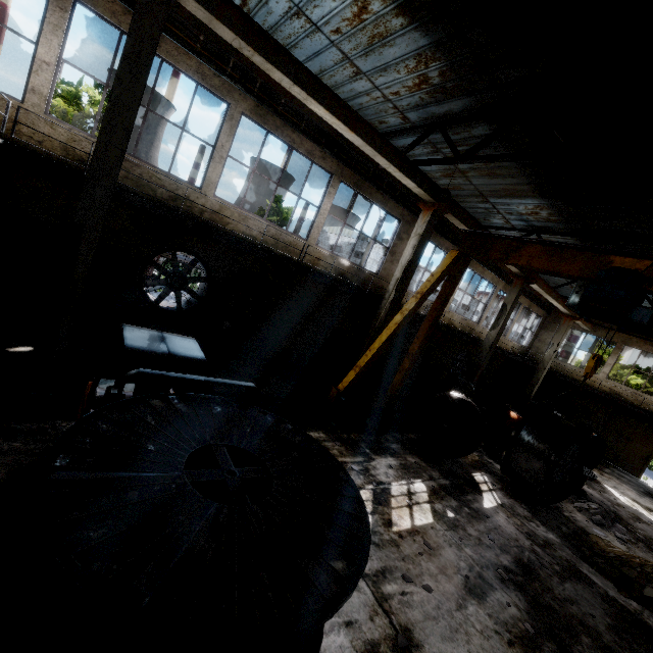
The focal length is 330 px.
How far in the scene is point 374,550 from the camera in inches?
226

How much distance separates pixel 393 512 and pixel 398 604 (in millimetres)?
2135

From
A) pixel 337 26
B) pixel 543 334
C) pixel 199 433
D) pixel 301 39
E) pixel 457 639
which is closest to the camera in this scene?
pixel 199 433

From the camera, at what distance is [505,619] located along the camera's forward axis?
17.8 feet

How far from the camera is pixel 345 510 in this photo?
2.34 metres

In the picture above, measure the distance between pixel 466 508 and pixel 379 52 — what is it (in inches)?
459

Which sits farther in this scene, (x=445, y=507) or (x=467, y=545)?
(x=445, y=507)

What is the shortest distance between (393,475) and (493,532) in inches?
102

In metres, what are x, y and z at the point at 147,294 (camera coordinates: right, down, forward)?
(-5.75, -1.03, 10.48)

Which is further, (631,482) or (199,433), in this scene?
(631,482)

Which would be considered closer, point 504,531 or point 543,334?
point 504,531

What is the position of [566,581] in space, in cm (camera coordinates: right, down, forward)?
(526, 557, 714)

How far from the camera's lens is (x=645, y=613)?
7.16 meters

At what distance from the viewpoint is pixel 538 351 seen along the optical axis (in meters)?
26.0

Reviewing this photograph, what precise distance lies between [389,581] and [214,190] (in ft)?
35.1

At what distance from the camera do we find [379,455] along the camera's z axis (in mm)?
9242

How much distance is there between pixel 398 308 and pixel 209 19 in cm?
916

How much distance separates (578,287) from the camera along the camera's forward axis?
24.9 feet

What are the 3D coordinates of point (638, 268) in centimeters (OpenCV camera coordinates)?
(676, -125, 709)

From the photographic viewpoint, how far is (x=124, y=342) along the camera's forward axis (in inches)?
159

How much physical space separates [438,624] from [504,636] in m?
1.25

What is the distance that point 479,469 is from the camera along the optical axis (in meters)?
11.2

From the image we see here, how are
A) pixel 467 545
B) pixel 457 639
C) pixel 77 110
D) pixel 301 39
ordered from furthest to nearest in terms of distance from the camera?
1. pixel 77 110
2. pixel 301 39
3. pixel 467 545
4. pixel 457 639
